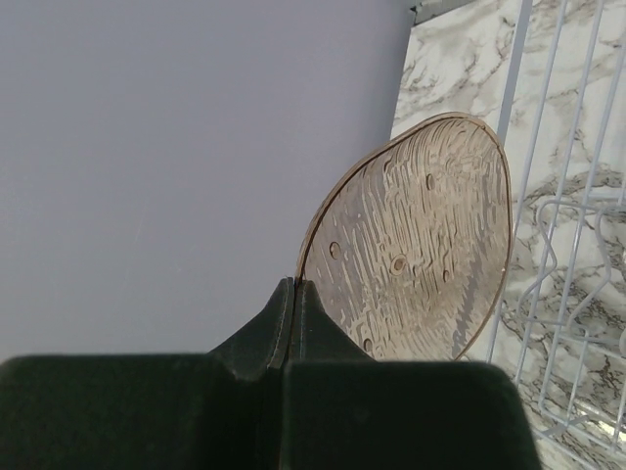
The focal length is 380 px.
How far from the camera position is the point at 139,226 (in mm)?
447

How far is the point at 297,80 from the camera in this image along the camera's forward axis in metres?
0.50

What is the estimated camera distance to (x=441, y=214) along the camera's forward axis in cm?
18.4

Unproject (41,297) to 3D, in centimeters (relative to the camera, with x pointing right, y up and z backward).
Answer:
(-30.1, -6.3, -41.6)

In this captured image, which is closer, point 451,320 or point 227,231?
point 451,320

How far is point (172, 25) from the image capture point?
0.42 metres

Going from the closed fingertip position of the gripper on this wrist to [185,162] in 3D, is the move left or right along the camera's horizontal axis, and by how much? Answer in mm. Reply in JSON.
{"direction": "left", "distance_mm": 149}

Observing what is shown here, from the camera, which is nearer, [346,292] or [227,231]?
[346,292]

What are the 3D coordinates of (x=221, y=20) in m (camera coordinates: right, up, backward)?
(-0.110, 0.256, -0.443)

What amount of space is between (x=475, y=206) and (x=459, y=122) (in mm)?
45

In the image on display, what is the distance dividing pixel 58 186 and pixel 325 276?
0.38 meters

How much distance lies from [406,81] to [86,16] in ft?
1.24

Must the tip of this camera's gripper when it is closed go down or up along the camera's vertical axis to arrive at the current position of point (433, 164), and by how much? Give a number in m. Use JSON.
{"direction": "up", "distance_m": 0.053}

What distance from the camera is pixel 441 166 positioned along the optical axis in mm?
175

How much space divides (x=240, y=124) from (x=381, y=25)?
254mm

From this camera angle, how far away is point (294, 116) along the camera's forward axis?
1.663 feet

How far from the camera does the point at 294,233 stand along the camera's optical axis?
0.54 m

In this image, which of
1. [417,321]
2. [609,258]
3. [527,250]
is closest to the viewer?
[417,321]

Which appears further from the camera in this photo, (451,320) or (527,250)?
(527,250)

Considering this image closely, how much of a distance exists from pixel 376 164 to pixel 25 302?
0.44 meters

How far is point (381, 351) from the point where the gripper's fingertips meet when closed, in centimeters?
5.8

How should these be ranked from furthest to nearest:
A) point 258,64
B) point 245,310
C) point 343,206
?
point 245,310, point 258,64, point 343,206

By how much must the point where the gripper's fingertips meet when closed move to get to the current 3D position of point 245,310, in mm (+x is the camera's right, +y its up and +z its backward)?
(-90, -79, -379)

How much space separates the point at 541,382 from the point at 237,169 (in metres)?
0.40

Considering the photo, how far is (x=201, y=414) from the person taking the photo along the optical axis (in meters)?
0.04

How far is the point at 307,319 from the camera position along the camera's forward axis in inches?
3.90

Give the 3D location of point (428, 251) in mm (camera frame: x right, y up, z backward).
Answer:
(54, -5, -184)
